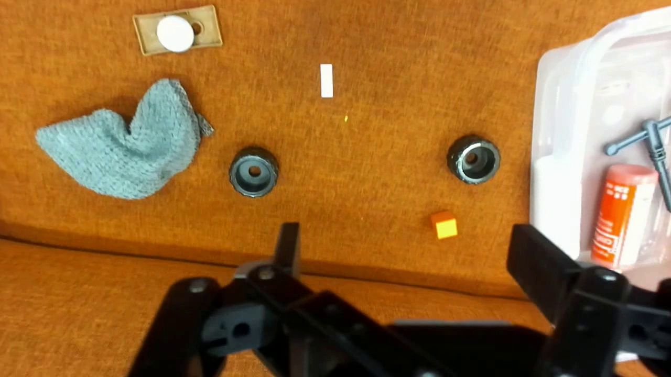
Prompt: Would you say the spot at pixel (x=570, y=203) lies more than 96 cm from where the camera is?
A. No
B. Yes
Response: A

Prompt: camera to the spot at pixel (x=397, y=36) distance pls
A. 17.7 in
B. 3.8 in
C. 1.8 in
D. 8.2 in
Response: A

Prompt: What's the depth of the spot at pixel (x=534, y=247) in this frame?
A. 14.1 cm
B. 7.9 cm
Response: A

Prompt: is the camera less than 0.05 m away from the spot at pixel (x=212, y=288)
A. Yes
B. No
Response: B

